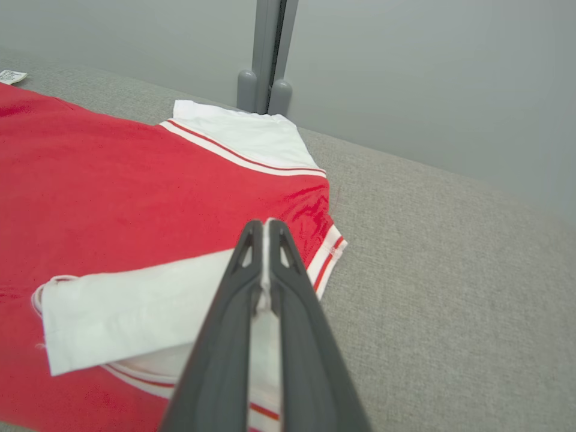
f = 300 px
Q: Could you figure out which of the point at (x=186, y=222) and the point at (x=559, y=300) is farther away?
A: It's the point at (x=559, y=300).
Q: From the camera, how far is the point at (x=114, y=162), in millimetres?
A: Maybe 230 mm.
Q: Tell me how far into the scene the point at (x=62, y=143) sits, measured from the camera. In millimetres, please.
A: 230 mm, roughly.
Q: The point at (x=38, y=278) — depth, in millimetres?
A: Approximately 173 mm.
Q: How far away from the viewer does the point at (x=147, y=39) sit, in millimetres?
A: About 548 mm.
Q: please estimate depth for the point at (x=553, y=330)
In millimetres, please.
A: Looks like 236 mm.
Q: How much is the distance from the point at (x=38, y=278) to the point at (x=147, y=39), in millimetres?
A: Approximately 552 mm.
